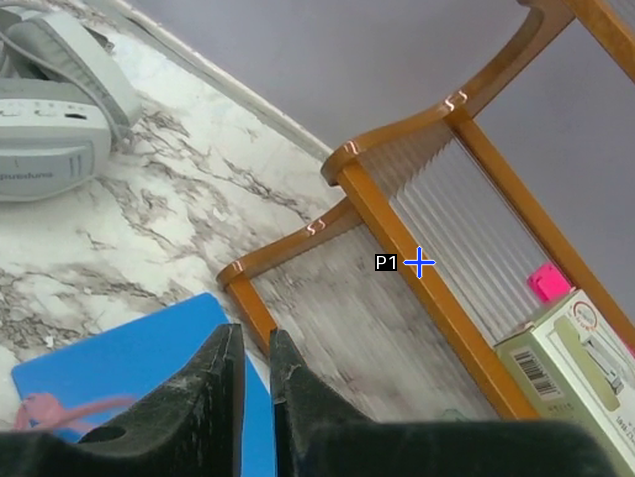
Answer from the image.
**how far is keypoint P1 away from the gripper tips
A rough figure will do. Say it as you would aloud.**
seventeen centimetres

